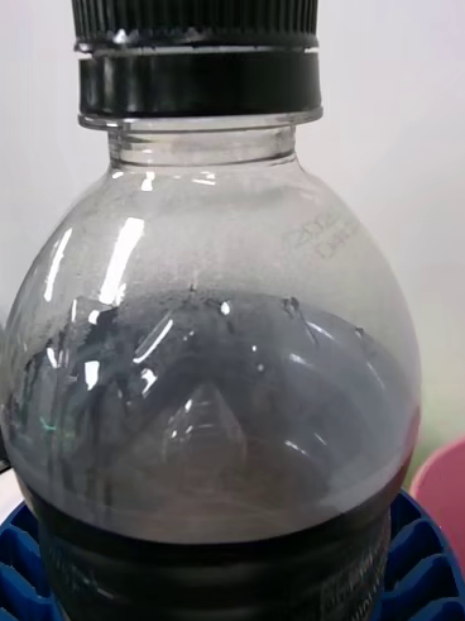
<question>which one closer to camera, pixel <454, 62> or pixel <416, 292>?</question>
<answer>Pixel <454, 62></answer>
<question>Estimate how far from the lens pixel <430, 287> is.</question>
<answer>0.420 metres</answer>
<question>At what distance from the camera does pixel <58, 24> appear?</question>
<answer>0.738 metres</answer>
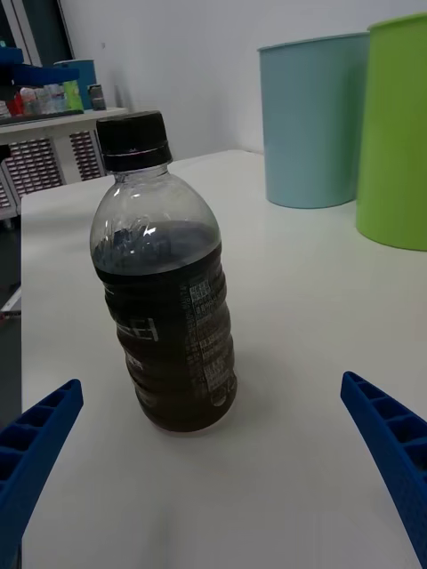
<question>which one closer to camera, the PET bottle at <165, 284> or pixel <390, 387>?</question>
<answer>The PET bottle at <165, 284></answer>
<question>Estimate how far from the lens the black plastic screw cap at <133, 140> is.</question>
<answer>0.152 metres</answer>
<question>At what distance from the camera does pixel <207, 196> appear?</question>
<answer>0.661 metres</answer>
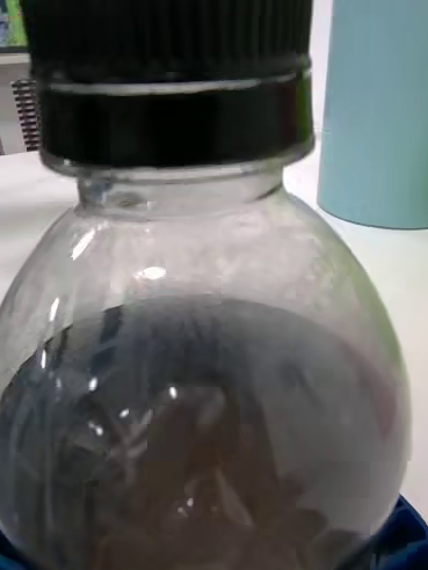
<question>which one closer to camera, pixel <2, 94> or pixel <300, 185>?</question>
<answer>Pixel <300, 185></answer>
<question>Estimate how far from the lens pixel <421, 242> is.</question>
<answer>0.419 metres</answer>
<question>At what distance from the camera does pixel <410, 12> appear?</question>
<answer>0.364 metres</answer>
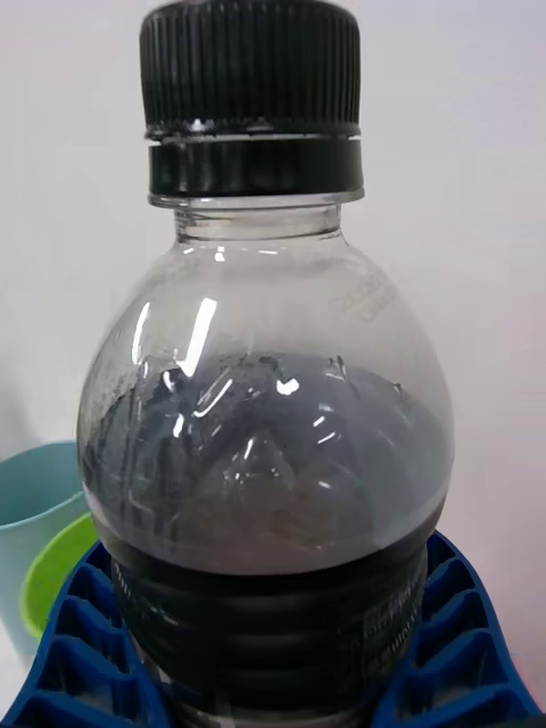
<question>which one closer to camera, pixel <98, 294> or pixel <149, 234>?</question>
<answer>Pixel <149, 234></answer>
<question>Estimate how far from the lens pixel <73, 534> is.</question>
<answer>0.395 metres</answer>
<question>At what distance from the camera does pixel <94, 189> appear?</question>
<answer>0.435 metres</answer>
